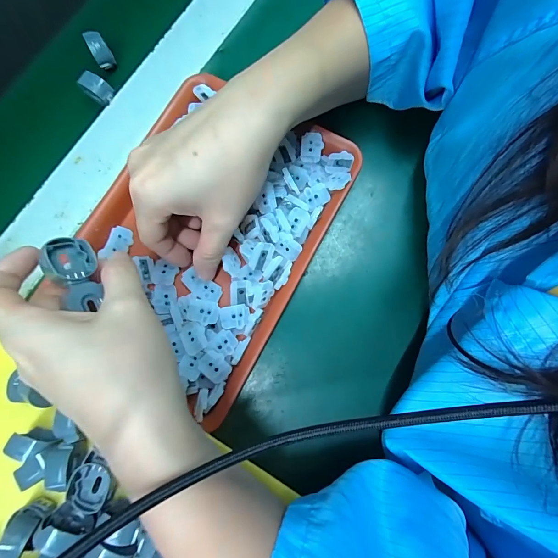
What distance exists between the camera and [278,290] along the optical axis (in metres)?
0.234

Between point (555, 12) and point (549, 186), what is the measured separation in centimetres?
9.2

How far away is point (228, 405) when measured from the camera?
216 mm

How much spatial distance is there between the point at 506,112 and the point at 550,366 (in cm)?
12.9

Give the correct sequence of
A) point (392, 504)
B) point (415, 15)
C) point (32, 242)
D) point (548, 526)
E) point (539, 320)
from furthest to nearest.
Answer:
point (32, 242), point (415, 15), point (392, 504), point (539, 320), point (548, 526)

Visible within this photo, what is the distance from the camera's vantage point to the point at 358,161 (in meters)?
0.248

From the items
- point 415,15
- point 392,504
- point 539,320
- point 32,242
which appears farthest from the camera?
point 32,242

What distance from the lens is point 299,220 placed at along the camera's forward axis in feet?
0.789

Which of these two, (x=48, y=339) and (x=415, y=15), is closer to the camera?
(x=48, y=339)

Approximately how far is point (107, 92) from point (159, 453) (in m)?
0.294

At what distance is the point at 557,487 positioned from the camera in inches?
5.11

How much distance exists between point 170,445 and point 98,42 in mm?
337

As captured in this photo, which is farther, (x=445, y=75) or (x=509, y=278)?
(x=445, y=75)

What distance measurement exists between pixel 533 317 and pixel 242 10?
0.343 meters

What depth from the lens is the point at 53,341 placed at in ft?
0.480

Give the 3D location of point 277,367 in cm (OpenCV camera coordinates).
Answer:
(-0.1, 6.9, 25.6)

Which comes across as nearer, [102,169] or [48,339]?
[48,339]

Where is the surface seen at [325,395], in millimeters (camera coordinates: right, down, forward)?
(35, 87, 245)

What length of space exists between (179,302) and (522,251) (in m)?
0.215

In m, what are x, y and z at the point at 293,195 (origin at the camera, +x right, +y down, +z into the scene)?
(0.011, -0.064, 0.249)

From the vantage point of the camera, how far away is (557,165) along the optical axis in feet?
0.493

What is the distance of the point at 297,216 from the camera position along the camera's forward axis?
24.6 centimetres

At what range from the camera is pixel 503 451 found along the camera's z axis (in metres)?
0.152
